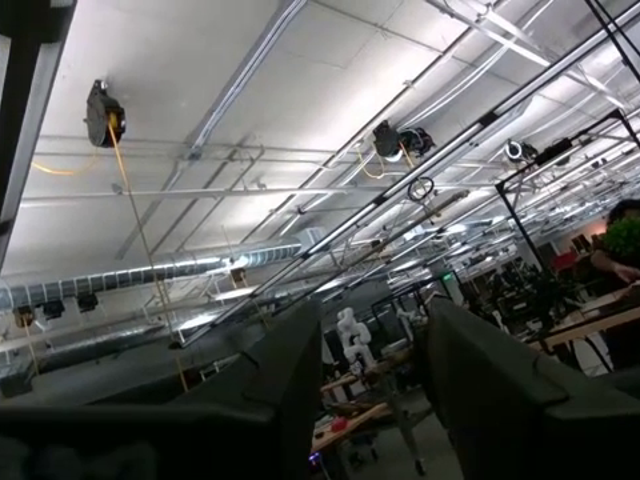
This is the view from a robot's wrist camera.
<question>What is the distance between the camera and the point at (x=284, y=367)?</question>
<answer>7 centimetres.</answer>
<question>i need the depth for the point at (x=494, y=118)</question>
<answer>333 centimetres.</answer>
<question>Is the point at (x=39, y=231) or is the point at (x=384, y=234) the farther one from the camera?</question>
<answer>The point at (x=384, y=234).</answer>
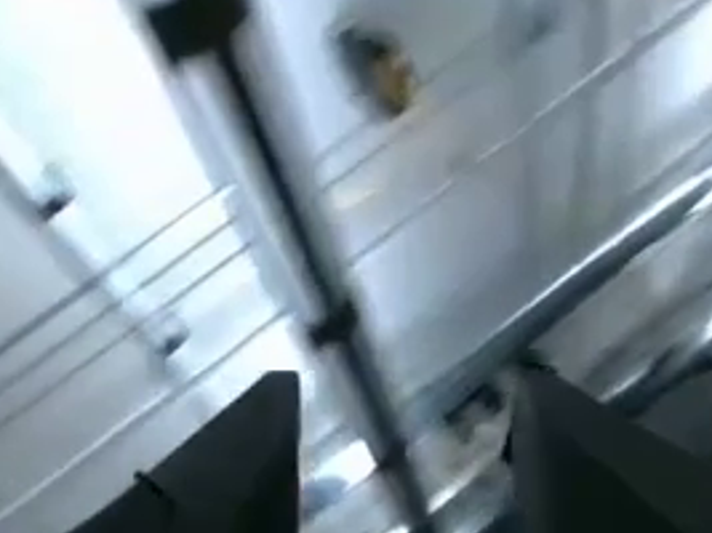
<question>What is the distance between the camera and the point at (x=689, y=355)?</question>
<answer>528 centimetres.</answer>
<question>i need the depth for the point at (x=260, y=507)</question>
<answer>7 centimetres.</answer>
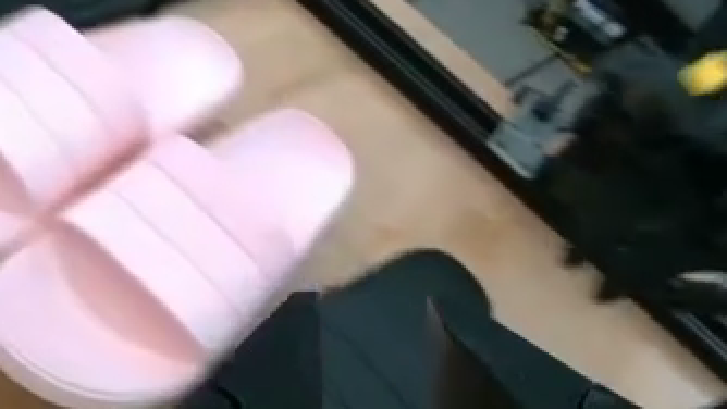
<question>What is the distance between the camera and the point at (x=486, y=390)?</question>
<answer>8 centimetres.</answer>
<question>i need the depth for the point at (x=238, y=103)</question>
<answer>56 centimetres.</answer>
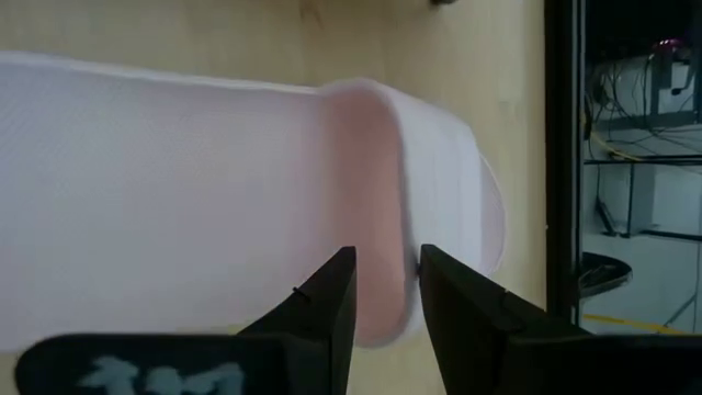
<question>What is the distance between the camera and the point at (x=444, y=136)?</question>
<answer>14 centimetres.</answer>
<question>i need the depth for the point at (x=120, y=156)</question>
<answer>13 centimetres.</answer>
